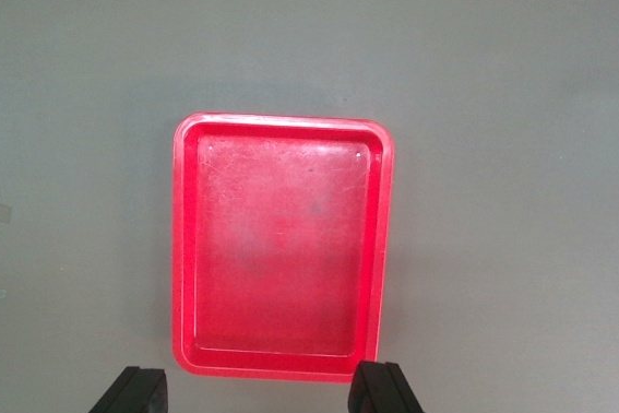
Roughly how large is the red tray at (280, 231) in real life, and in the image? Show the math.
Physical span ≈ 33.1 cm
Edges: (273, 377), (285, 117)
Span in the image = √((285 - 273)² + (377 - 117)²) = 260 px
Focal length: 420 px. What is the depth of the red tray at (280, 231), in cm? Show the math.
Depth = focal length × physical span / span in the image = 420 × 33.1 / 260 = 53.5 cm
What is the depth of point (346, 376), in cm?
55.1
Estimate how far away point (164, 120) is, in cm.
53.2
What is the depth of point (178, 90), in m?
0.526
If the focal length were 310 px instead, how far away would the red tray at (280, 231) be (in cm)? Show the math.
Depth = focal length × physical span / span in the image = 310 × 33.1 / 260 = 39.5 cm
